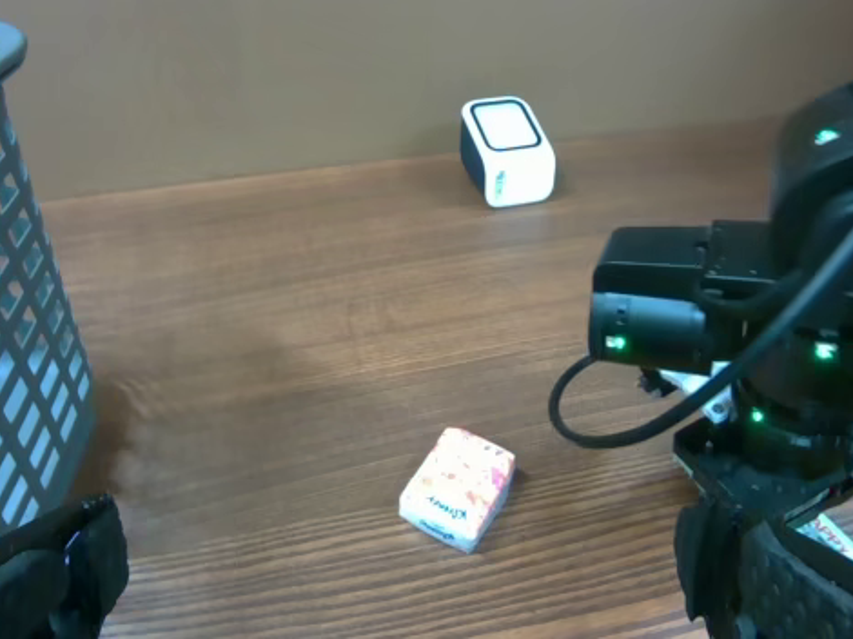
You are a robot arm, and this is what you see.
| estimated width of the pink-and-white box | 0.060 m |
